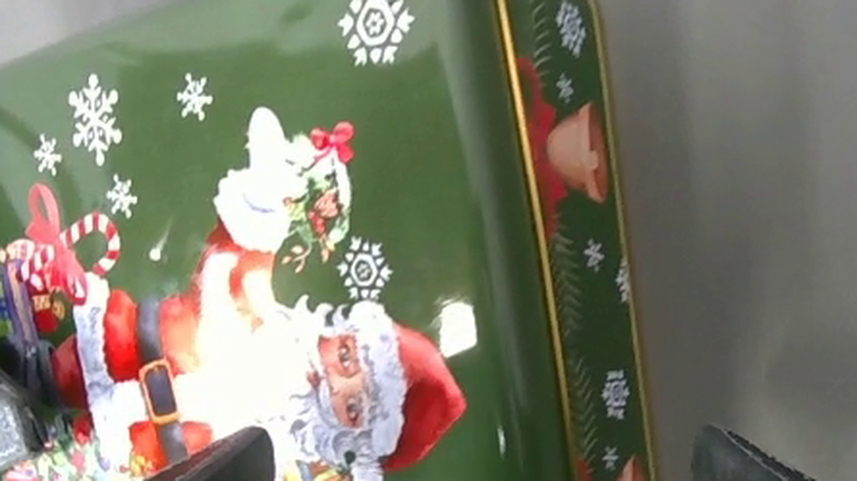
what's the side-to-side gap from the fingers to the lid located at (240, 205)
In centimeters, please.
left by 4.9 cm
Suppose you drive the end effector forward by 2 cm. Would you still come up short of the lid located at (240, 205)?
yes
